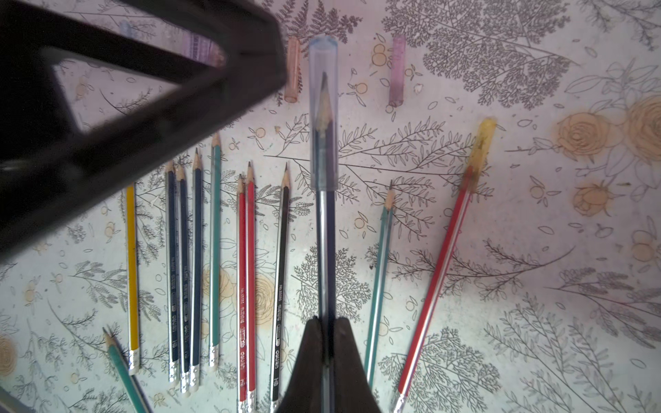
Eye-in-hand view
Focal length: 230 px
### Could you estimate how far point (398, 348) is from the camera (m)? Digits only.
0.16

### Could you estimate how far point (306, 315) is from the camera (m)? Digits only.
0.18

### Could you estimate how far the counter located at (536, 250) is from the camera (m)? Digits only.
0.15

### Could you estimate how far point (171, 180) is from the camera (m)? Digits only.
0.21

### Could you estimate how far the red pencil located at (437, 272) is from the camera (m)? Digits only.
0.16

